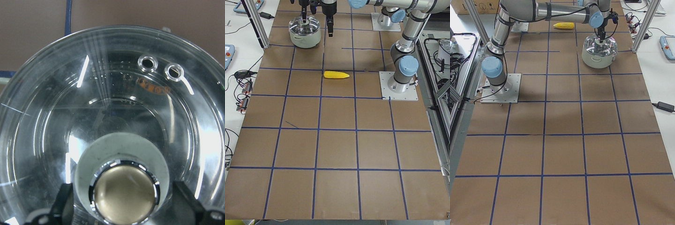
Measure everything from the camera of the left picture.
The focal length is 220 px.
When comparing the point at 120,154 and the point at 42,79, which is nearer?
the point at 120,154

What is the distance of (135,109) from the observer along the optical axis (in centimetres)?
28.0

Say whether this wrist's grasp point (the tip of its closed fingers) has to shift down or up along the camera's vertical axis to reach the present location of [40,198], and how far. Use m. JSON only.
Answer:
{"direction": "down", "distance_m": 0.030}

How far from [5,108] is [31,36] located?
0.17 metres

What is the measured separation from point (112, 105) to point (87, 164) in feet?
0.43

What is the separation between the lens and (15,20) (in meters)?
0.32

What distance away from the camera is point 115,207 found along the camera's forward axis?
0.431ft

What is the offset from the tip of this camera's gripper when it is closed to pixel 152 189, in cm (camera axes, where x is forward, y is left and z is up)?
(-2.8, -1.7, 1.1)

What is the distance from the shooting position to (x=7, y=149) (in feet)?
0.65

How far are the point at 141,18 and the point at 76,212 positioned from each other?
0.27 m

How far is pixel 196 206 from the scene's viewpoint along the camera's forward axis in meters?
0.12

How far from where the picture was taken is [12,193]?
19.8cm

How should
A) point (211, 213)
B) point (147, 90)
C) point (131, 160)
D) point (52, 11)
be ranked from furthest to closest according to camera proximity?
1. point (52, 11)
2. point (147, 90)
3. point (131, 160)
4. point (211, 213)

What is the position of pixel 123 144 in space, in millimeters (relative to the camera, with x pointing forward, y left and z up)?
(154, -7, -23)

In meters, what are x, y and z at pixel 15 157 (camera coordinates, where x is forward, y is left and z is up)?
(0.205, 0.092, -0.043)

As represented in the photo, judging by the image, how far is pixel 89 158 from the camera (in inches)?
6.06

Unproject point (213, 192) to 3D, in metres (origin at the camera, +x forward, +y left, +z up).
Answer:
(0.212, -0.097, -0.077)

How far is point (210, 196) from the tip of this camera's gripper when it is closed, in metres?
0.11

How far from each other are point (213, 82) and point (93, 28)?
114 millimetres

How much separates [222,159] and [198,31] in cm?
20.3

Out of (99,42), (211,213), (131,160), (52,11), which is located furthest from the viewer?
(52,11)

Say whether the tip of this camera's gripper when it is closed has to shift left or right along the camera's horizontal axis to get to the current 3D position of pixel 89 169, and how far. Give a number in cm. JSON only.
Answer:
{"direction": "left", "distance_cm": 2.4}

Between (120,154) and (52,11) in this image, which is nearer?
(120,154)

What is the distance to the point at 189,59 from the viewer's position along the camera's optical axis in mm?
193

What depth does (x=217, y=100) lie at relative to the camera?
7.74 inches

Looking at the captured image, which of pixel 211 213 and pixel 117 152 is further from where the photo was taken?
pixel 117 152

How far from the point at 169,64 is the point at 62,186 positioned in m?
0.14
